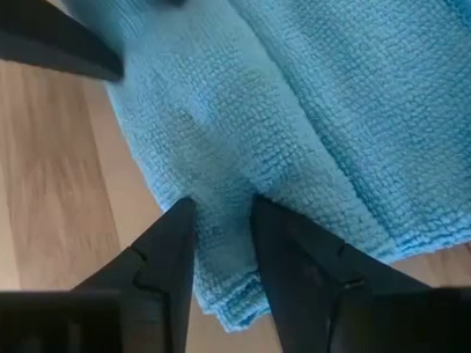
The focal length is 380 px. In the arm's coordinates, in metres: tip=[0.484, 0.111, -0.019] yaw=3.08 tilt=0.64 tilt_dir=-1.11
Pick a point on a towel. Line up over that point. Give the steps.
Towel: at (216, 185)
Spot straight below the gripper: (224, 210)
Gap right in the image ≈ -0.001 m
Gap up in the image ≈ 0.008 m
Image right, in the arm's axes = (cos(yaw), sin(yaw)) = (cos(3.08), sin(3.08)) = (-0.998, 0.062)
Image up, in the arm's axes = (-sin(yaw), cos(yaw)) = (-0.062, -0.998)
Move = gap right × image right + gap up × image up = -0.001 × (-0.998, 0.062) + 0.008 × (-0.062, -0.998) = (0.001, -0.008) m
Target = tip + move = (0.484, 0.111) + (0.001, -0.008) = (0.485, 0.103) m
Length of the move = √(0.001² + (-0.008)²) = 0.008 m
Already lined up (within 0.02 m)? 0.008 < 0.02, so yes
